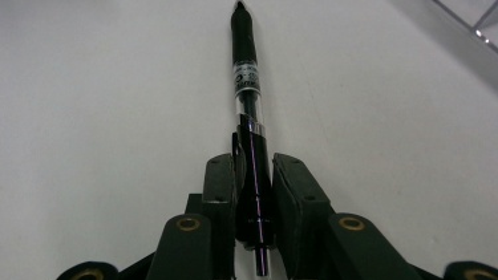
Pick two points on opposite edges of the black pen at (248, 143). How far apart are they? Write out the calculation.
Physical span ≈ 1.1 cm
Edges: (234, 144), (264, 142)
Span in pixels = √((264 - 234)² + (144 - 142)²) = 30 px
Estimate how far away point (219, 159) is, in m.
0.094
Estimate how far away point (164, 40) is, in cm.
16.2
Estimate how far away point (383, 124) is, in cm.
13.1
